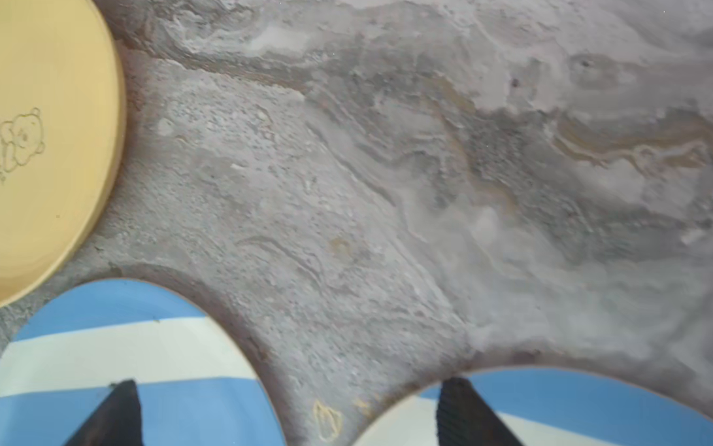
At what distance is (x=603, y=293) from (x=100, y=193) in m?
0.236

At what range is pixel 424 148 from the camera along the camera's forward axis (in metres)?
0.214

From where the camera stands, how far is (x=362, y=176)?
0.219 meters

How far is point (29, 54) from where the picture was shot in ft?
0.838

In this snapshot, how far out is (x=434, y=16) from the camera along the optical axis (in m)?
0.214

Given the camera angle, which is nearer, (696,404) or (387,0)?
(696,404)

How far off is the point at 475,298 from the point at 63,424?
23.3 cm

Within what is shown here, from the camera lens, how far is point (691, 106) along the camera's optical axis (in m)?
0.197

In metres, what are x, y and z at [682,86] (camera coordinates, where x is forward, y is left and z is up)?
(0.197, -0.130, 0.053)

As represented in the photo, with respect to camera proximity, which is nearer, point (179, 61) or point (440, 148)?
point (440, 148)

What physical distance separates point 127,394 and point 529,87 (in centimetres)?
19.3

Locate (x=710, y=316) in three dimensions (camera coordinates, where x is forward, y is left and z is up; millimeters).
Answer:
(196, -129, -30)

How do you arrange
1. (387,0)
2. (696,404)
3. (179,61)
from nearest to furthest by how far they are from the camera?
(696,404), (387,0), (179,61)

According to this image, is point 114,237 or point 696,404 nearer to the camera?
point 696,404

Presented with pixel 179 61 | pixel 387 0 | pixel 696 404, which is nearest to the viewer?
pixel 696 404

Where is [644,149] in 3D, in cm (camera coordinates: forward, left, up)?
(19.9, -11.5, 3.0)

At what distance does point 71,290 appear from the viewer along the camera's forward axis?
236mm

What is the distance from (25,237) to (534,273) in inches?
11.34

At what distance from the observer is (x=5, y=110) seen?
0.261 metres

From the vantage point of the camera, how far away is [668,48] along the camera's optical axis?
0.198m

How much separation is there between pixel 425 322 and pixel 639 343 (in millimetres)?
79

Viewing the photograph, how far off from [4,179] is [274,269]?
20.1 cm

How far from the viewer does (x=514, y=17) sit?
0.683 ft
